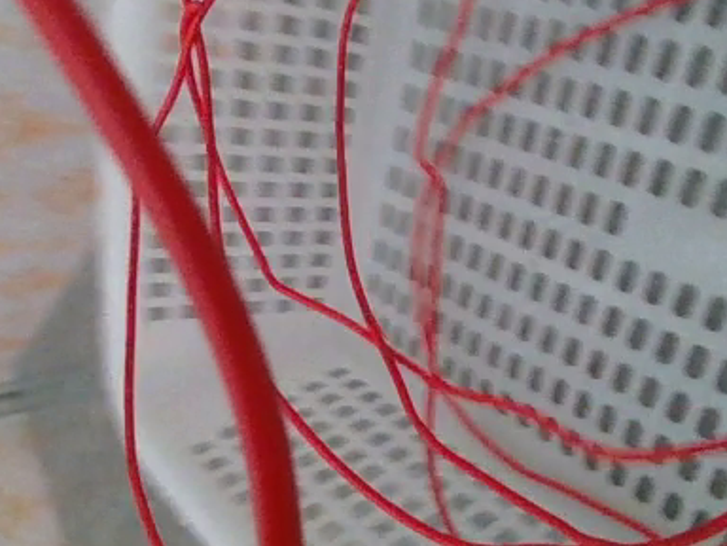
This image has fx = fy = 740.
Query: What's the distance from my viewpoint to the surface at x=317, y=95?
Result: 11.4 inches
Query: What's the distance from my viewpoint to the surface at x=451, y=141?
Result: 11.0 inches
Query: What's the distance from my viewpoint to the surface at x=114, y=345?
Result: 11.5 inches
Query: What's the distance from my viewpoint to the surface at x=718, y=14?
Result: 8.2 inches
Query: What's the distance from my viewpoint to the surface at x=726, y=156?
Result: 8.3 inches
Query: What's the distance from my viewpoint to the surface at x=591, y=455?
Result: 10.1 inches
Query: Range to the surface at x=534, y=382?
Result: 10.6 inches
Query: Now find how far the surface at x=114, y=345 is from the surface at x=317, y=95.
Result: 5.0 inches
